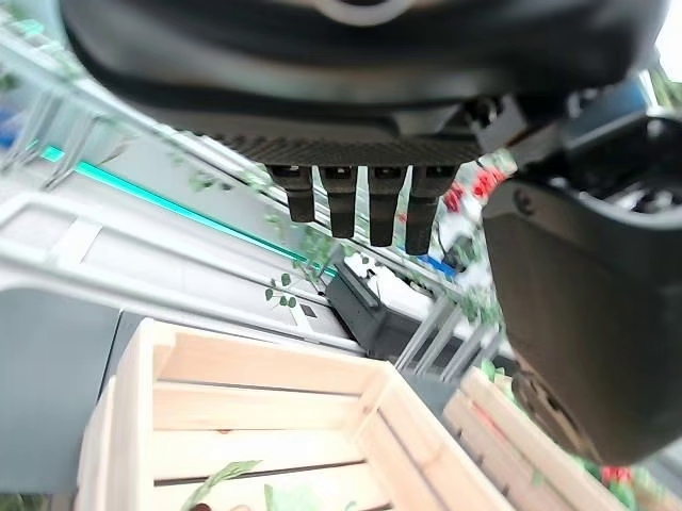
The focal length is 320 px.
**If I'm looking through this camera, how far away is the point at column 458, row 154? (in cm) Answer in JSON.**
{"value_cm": 6.9}

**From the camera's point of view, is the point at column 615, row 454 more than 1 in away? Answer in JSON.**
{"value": true}

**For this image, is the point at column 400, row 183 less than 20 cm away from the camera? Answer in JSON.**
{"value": true}

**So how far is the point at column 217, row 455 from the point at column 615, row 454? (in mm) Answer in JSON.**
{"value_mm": 362}

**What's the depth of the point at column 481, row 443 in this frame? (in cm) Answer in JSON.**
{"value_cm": 65.8}

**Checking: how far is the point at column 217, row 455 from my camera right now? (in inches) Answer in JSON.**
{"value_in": 13.3}

